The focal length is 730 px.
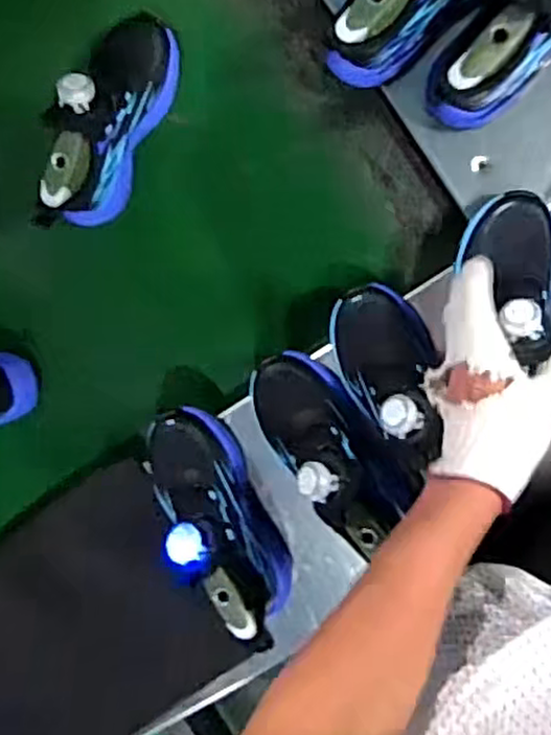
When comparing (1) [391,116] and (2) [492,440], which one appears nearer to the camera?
(2) [492,440]

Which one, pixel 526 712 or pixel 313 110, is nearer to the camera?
pixel 526 712

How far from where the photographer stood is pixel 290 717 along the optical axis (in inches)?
16.22

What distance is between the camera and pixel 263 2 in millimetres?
666

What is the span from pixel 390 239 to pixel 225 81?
0.229 meters

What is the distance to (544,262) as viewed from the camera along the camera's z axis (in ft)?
1.950

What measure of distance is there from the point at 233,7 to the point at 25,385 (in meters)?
0.425

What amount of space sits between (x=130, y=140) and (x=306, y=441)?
0.321 metres

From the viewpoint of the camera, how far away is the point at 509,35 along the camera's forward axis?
52.5 cm

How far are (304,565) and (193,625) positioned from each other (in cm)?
12.9

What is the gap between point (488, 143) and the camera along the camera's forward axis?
62.9 cm

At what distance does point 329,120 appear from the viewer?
67.8 centimetres

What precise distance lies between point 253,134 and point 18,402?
1.157 feet

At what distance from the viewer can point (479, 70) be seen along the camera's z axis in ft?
1.759

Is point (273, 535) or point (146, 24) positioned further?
point (273, 535)

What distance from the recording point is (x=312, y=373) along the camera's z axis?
664 millimetres

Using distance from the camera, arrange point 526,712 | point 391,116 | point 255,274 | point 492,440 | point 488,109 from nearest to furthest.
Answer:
1. point 526,712
2. point 492,440
3. point 488,109
4. point 391,116
5. point 255,274

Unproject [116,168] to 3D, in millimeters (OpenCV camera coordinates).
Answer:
(-149, -187, 680)

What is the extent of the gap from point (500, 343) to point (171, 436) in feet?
1.028

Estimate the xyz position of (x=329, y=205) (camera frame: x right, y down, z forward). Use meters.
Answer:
(0.054, -0.159, 0.703)

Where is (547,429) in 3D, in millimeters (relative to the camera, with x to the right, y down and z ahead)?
(202, 45, 541)

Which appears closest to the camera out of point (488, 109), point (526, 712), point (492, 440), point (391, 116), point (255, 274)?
point (526, 712)

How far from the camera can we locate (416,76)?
635 millimetres
